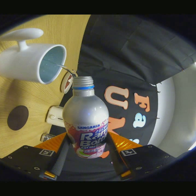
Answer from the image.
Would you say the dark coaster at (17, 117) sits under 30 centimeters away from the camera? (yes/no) Yes.
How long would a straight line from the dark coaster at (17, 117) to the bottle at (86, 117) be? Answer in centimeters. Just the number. 18.7
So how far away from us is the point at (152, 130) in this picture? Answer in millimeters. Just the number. 922
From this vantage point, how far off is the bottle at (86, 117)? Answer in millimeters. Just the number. 94
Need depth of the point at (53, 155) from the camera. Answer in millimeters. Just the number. 61
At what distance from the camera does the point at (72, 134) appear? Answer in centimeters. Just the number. 10.4
